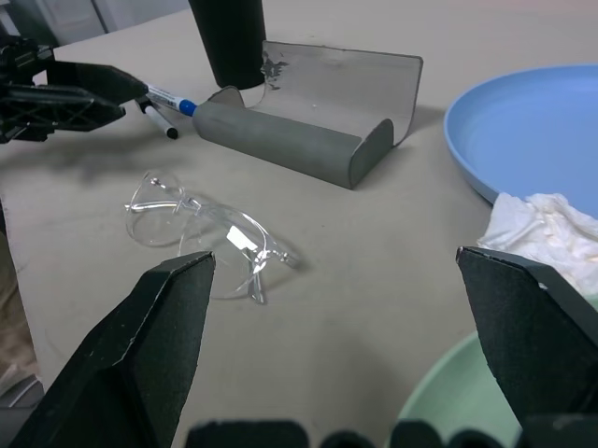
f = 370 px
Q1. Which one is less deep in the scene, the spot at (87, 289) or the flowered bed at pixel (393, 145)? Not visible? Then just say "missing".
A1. missing

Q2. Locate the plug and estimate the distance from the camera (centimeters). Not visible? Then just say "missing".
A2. missing

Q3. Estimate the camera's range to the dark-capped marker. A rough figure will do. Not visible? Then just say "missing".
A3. Roughly 30 cm

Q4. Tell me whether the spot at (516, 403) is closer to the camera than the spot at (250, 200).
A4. Yes

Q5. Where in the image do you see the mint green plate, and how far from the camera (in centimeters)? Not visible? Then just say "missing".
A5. (448, 396), 12 cm

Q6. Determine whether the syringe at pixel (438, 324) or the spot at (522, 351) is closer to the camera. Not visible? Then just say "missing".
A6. missing

